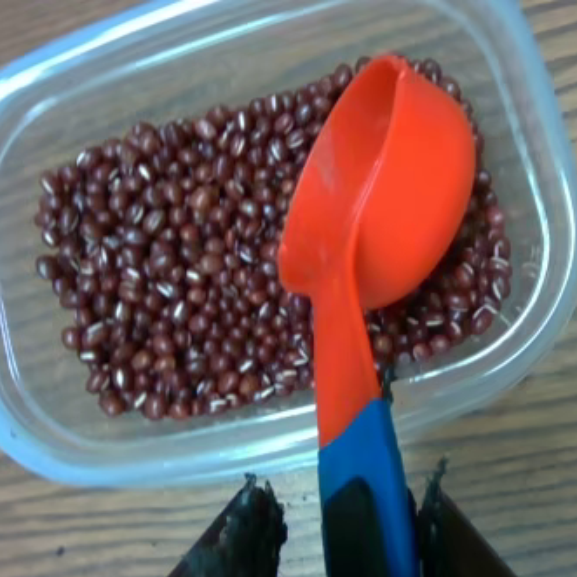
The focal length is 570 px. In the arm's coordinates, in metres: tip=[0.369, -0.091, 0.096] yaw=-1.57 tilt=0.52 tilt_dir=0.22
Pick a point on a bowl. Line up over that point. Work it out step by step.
Bowl: pixel (117, 89)
Going straight down, the gripper lands at: (393, 434)
Error right in the image: about -0.075 m
Error up in the image: about 0.103 m
Image right, in the arm's axes = (cos(yaw), sin(yaw)) = (cos(-1.57), sin(-1.57)) = (0.001, -1.000)
Image up, in the arm's axes = (-sin(yaw), cos(yaw)) = (1.000, 0.001)
Move = error right * image right + error up * image up = -0.075 * (0.001, -1.000) + 0.103 * (1.000, 0.001) = (0.103, 0.075) m
Goal = tip + move = (0.369, -0.091) + (0.103, 0.075) = (0.472, -0.016) m
Length of the move = sqrt(0.103^2 + 0.075^2) = 0.127 m
Already lined up (within 0.02 m)? 0.127 >= 0.02, so no
